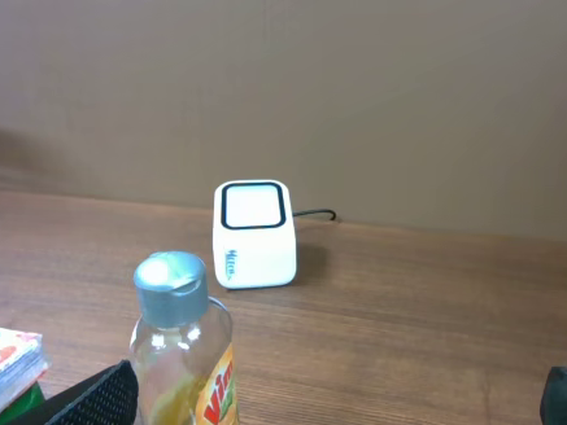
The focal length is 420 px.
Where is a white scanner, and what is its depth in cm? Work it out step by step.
Location: (256, 245)
Edge pixels: (213, 234), (295, 234)
Span in pixels = 295 − 213 = 82 px
Physical span ≈ 8.8 cm
Depth = focal length × physical span / span in pixels = 420 × 8.8 / 82 = 45.1 cm
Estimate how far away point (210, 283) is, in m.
0.48
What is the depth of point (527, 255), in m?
0.56
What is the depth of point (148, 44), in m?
0.58
